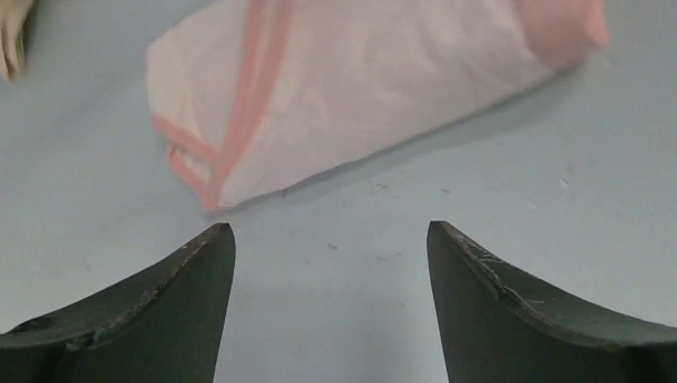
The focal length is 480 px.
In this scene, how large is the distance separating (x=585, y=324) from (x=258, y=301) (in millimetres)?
204

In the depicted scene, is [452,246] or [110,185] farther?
[110,185]

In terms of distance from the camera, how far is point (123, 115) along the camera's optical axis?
31.8 centimetres

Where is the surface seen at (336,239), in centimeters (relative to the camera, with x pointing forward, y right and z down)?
(22.1, -0.1, 2.2)

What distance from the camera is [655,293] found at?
5.87 inches

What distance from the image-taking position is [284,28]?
0.727ft

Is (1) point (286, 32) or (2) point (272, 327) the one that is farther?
(2) point (272, 327)

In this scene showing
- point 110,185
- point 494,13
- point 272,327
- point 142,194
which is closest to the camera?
point 494,13

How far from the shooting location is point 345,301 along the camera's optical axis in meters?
0.221

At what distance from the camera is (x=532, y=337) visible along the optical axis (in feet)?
0.239

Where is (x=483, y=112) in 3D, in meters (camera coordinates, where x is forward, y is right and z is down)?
(0.175, 0.053, -0.029)

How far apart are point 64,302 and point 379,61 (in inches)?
13.56

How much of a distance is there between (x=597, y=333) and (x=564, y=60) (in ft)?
0.392

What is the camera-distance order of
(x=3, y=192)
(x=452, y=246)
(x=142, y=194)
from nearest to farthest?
(x=452, y=246), (x=142, y=194), (x=3, y=192)

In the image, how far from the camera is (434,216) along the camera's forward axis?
19.1 cm

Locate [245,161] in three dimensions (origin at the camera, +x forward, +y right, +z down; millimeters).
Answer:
(228, -45, -15)

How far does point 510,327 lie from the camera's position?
0.268 ft

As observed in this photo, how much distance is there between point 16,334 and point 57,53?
0.372m

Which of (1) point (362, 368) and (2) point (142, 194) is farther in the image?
(2) point (142, 194)

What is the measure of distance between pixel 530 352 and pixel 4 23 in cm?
42.8

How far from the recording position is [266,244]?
248 millimetres

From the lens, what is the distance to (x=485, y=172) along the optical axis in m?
0.177

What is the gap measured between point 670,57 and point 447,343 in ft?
0.353
